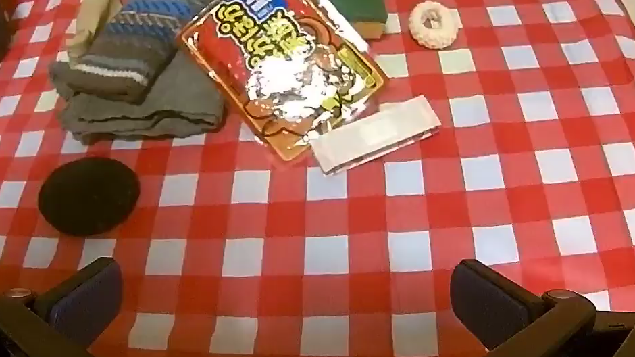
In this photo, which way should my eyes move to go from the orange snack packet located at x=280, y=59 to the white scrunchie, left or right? Right
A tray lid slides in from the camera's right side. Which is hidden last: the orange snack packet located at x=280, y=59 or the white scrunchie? The orange snack packet
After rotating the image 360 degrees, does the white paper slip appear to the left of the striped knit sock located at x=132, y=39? No
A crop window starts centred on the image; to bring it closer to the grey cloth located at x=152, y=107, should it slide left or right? Left
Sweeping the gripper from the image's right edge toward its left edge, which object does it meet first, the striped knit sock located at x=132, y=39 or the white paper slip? The white paper slip
